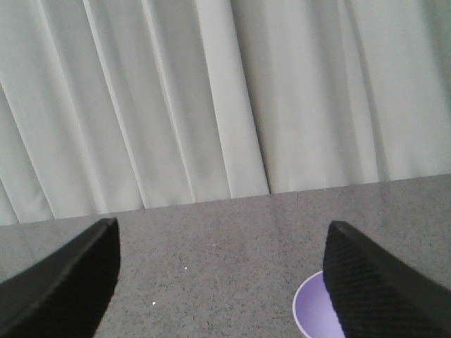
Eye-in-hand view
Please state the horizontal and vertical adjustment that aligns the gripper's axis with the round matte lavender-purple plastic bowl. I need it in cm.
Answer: Roughly 10.7cm right and 24.7cm down.
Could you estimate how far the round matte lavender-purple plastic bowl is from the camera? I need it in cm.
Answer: It's roughly 40.6cm from the lens.
